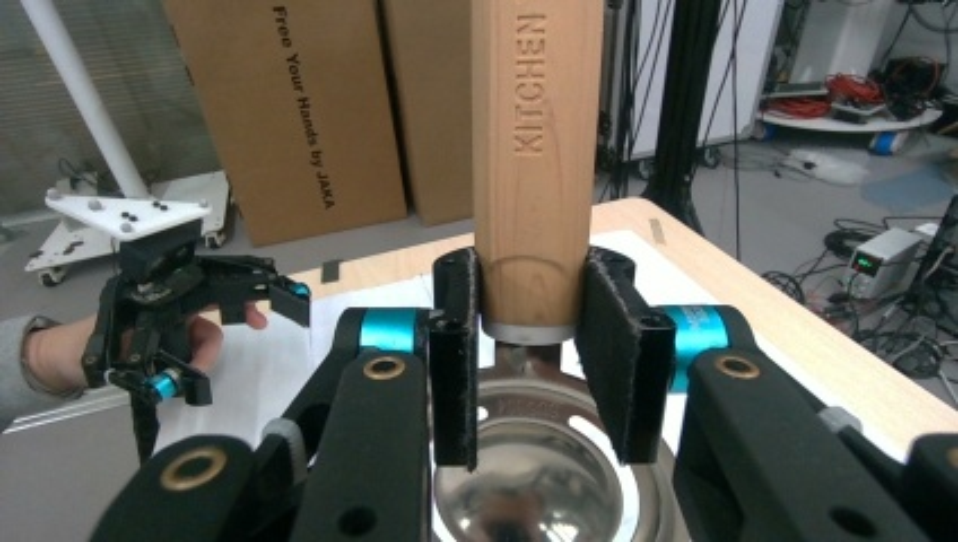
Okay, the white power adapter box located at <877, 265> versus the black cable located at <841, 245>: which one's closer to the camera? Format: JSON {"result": "white power adapter box"}
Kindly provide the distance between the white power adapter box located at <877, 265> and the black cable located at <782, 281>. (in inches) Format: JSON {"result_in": 9.7}
